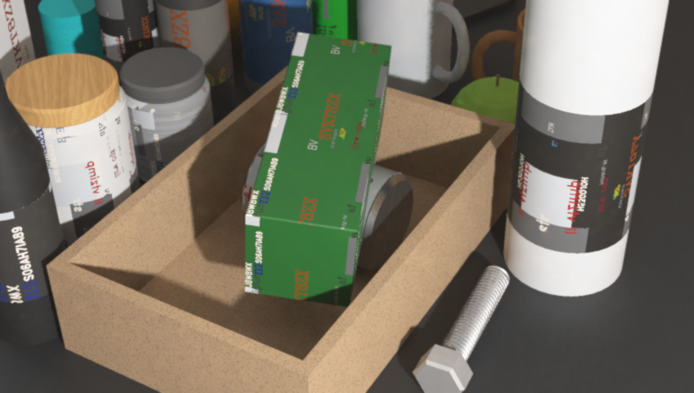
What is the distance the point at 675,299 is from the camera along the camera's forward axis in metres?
0.805

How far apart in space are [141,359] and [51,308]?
0.083 meters

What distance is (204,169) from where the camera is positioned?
2.769 feet

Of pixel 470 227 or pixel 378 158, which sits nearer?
pixel 470 227

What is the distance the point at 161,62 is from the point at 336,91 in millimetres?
183

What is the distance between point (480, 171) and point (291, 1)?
10.38 inches

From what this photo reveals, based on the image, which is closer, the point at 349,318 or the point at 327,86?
the point at 349,318

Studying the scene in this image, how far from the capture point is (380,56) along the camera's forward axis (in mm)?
810

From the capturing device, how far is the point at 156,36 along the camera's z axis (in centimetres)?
97.0

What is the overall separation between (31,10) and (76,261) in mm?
516

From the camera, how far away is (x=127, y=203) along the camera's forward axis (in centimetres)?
78.1

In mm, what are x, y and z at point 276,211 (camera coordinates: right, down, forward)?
(-44, 9, 696)

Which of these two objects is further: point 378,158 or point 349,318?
point 378,158

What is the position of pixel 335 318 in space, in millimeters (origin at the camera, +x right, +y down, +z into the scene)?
(-8, 86, 789)

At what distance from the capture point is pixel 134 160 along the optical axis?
0.816 m

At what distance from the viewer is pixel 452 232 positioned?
79.6cm

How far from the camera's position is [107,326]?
28.74 inches
